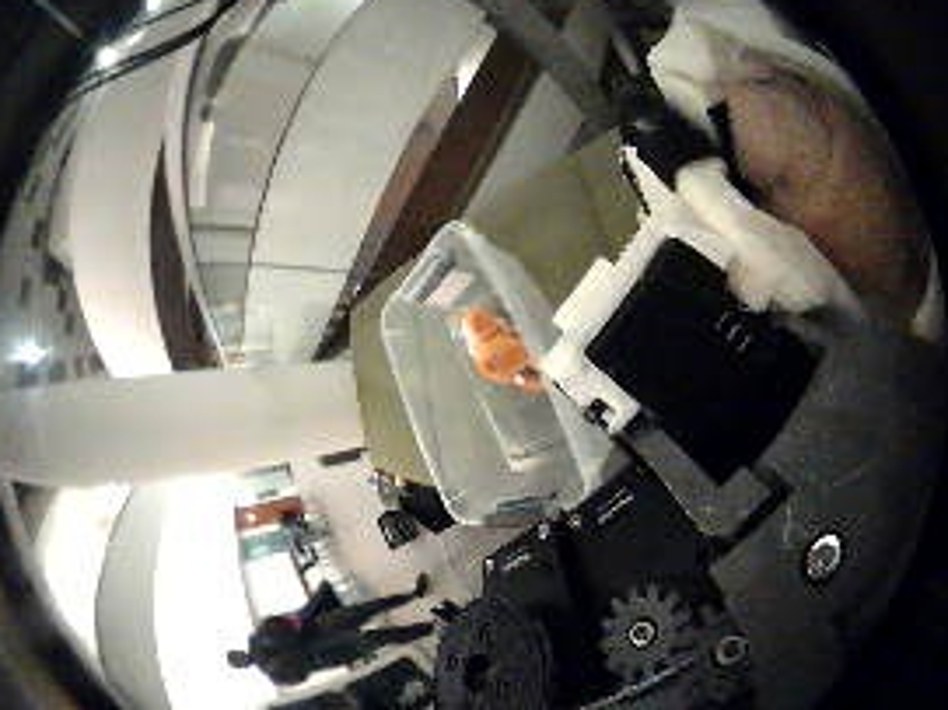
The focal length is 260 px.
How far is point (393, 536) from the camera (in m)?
1.799
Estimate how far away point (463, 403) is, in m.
0.590
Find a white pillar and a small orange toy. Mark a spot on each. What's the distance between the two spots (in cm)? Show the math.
White pillar: pixel (267, 431), depth ≈ 106.1 cm
Small orange toy: pixel (501, 358), depth ≈ 44.4 cm
Offset in the image plane ≈ 106.6 cm
Depth offset = 106.1 - 44.4 = 61.7 cm
Distance = sqrt(offset in the image plane^2 + depth offset^2) = sqrt(106.6^2 + 61.7^2) = 123.2 cm
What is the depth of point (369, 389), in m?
1.096
